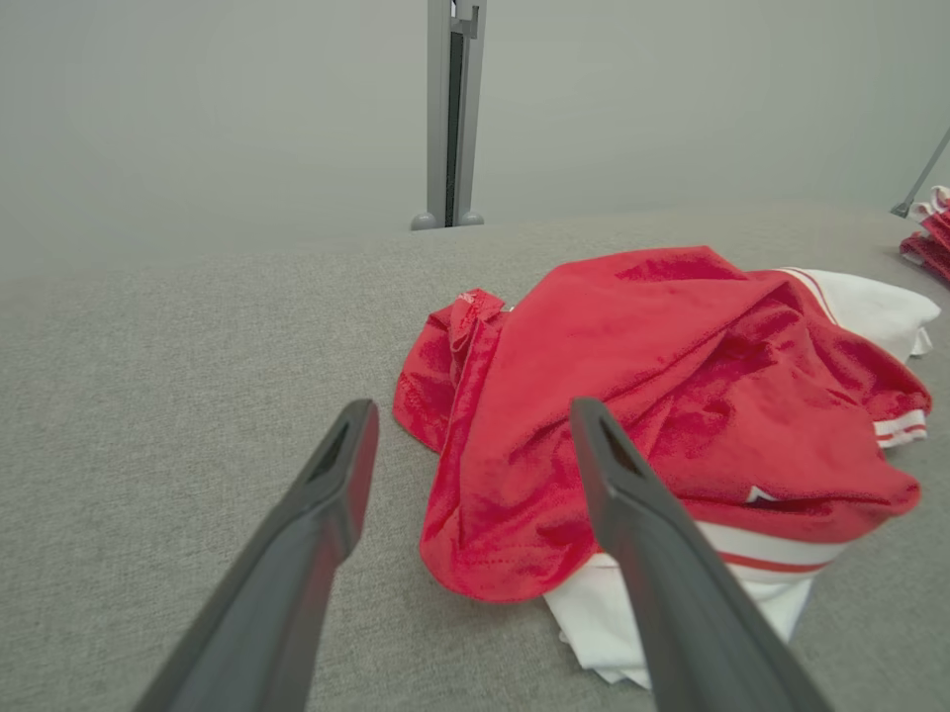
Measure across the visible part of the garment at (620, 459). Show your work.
Physical size ≈ 20.3 cm
Endpoints: (409, 433), (920, 498)
Apparent size = sqrt((920 - 409)^2 + (498 - 433)^2) = 515 px
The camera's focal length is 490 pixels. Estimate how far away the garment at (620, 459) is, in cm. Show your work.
Depth = focal length * physical size / apparent size = 490 * 20.3 / 515 = 19.3 cm
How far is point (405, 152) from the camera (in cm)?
67.7
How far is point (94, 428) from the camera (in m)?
0.23
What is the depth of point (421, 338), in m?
0.26
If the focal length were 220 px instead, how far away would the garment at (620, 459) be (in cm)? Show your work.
Depth = focal length * physical size / apparent size = 220 * 20.3 / 515 = 8.7 cm
